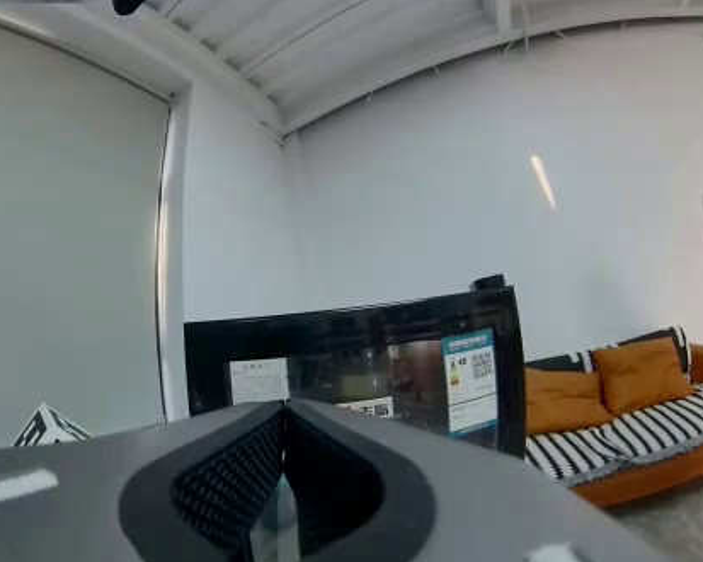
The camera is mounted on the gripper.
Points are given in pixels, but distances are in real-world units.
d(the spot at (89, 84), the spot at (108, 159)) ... 0.53 m.
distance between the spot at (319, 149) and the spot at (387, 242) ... 1.04 m.
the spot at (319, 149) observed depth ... 2.05 m.
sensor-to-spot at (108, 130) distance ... 0.87 m.
